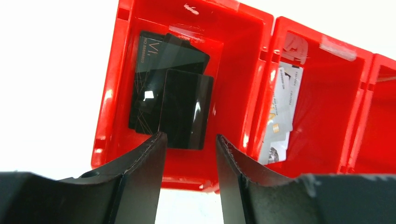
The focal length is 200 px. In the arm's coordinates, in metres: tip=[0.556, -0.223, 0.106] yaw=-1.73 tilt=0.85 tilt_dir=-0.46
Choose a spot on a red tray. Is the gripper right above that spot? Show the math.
Red tray: at (234, 93)
Going straight down, the gripper lands at: (172, 125)
Error right in the picture: about 0.052 m
Error up in the picture: about 0.033 m
Picture right, in the arm's axes = (cos(yaw), sin(yaw)) = (cos(-1.73), sin(-1.73)) = (-0.159, -0.987)
Picture up, in the arm's axes = (-sin(yaw), cos(yaw)) = (0.987, -0.159)
Move = error right * picture right + error up * picture up = 0.052 * (-0.159, -0.987) + 0.033 * (0.987, -0.159) = (0.024, -0.057) m
Target = tip + move = (0.556, -0.223) + (0.024, -0.057) = (0.580, -0.280) m
Distance to move = sqrt(0.024^2 + (-0.057)^2) = 0.062 m
Lined up (within 0.02 m)? 0.062 >= 0.02, so no
